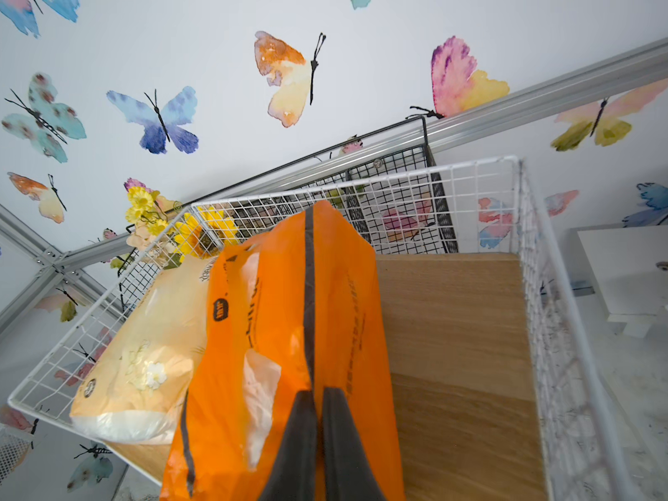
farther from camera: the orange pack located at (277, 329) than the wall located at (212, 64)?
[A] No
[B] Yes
[A] No

